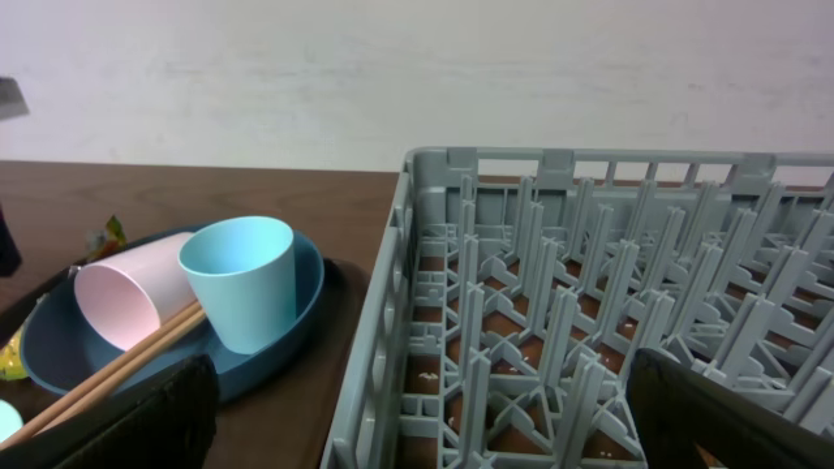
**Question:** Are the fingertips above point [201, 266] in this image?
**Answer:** No

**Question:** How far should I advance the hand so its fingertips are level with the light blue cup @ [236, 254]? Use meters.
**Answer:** 0.205 m

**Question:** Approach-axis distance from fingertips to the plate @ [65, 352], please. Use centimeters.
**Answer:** 15.3 cm

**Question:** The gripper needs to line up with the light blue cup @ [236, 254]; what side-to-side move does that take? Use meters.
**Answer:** Left 0.132 m

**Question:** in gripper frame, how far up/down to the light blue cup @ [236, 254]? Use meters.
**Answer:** Down 0.074 m

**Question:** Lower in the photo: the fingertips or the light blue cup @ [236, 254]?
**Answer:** The fingertips

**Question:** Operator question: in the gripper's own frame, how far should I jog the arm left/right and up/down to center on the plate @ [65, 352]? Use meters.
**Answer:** Left 0.238 m, then down 0.122 m

